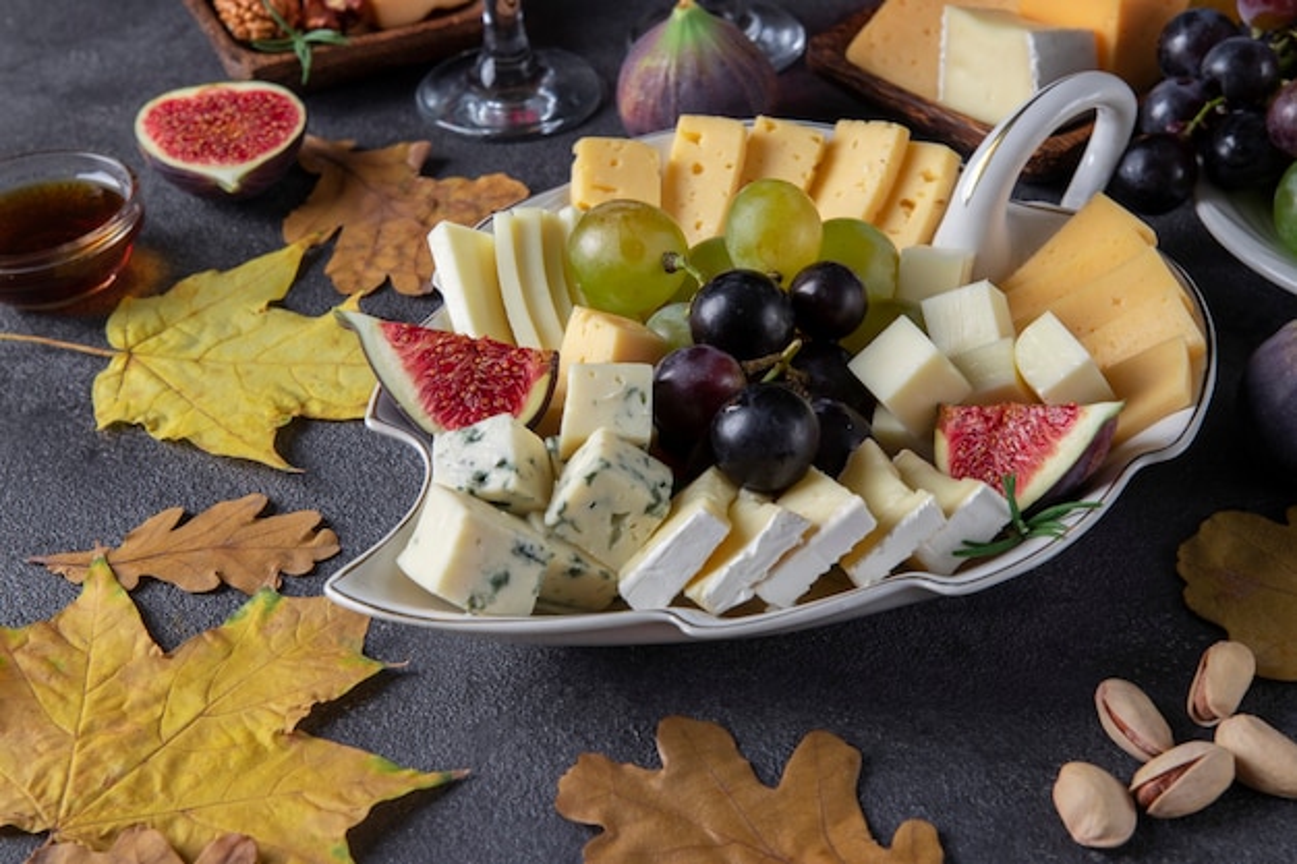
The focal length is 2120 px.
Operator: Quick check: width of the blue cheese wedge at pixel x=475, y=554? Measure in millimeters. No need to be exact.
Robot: 34
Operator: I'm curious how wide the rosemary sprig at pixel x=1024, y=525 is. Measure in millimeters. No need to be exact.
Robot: 17
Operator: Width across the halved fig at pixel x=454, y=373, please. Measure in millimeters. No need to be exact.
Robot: 27
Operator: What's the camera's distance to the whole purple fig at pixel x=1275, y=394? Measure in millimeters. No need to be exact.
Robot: 575
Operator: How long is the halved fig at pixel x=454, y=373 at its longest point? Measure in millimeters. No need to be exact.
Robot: 61
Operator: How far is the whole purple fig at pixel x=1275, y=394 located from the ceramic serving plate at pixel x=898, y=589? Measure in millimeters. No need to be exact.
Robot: 133
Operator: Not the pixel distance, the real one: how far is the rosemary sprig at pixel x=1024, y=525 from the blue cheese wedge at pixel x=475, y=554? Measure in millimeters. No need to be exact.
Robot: 138
